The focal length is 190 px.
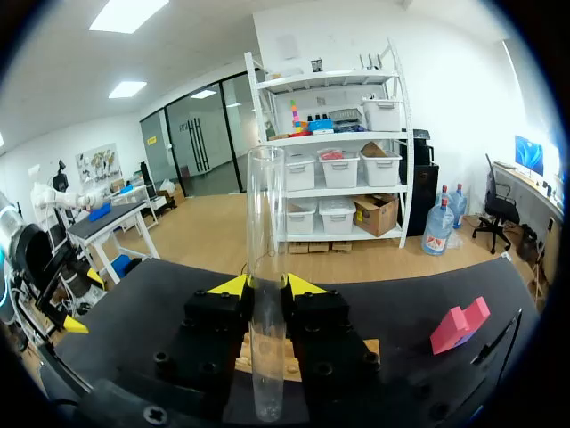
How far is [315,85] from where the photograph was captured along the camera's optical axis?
1.41 metres

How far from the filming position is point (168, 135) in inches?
140.57

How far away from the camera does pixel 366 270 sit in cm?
129.0

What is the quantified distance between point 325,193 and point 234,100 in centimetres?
261.3

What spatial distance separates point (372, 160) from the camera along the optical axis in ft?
3.89

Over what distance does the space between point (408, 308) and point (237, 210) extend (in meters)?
2.80

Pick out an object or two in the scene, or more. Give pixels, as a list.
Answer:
- clear glass test tube (266, 224)

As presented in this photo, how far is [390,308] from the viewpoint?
257 mm

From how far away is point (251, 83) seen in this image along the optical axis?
47.30 inches

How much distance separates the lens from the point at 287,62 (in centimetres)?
144.4

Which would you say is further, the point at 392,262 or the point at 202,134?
the point at 202,134

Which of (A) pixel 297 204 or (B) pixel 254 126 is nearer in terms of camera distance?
(A) pixel 297 204

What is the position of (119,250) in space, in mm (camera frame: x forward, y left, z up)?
(1743, 1931, -543)

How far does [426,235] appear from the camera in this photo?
123.6cm

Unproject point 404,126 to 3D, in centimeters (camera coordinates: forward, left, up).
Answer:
(110.3, -102.4, 62.9)

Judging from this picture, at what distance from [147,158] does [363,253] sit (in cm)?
511.5

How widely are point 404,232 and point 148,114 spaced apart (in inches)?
212.48

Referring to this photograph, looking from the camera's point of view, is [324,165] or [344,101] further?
[344,101]
